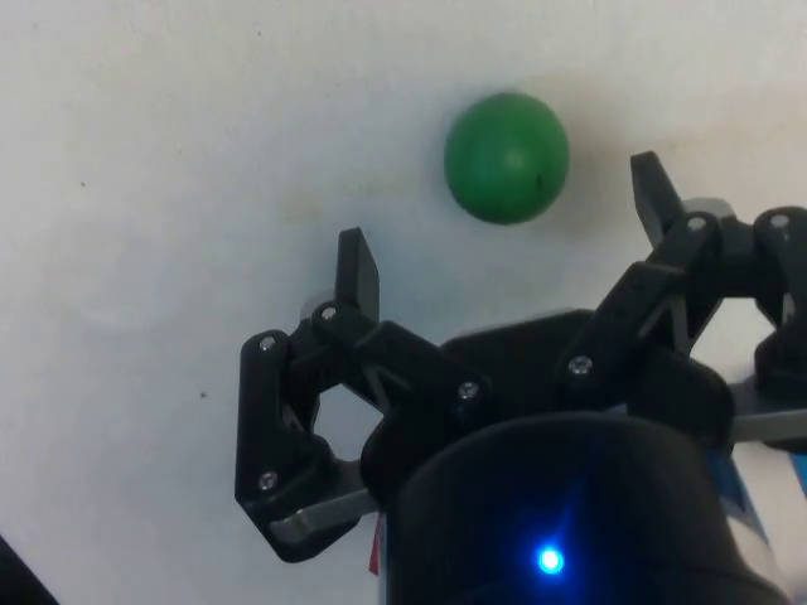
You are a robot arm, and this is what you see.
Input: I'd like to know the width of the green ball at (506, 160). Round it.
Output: 4 cm.
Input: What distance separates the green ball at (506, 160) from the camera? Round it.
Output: 24 cm.
